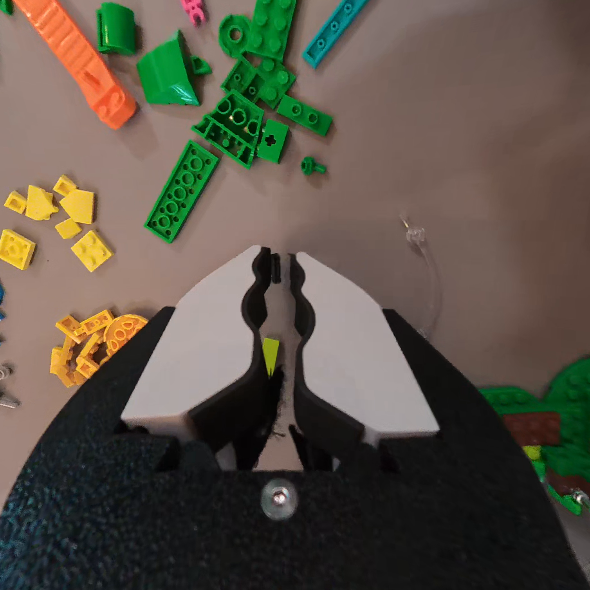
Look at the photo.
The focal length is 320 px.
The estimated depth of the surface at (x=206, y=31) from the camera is 0.130 metres.
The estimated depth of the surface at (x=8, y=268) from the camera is 0.164 metres.
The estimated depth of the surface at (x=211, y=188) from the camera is 0.149 metres.
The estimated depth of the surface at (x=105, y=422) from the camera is 0.062 metres.
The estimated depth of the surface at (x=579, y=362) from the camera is 0.164 metres.
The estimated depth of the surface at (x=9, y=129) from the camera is 0.143 metres.
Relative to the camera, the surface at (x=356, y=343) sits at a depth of 0.085 metres.
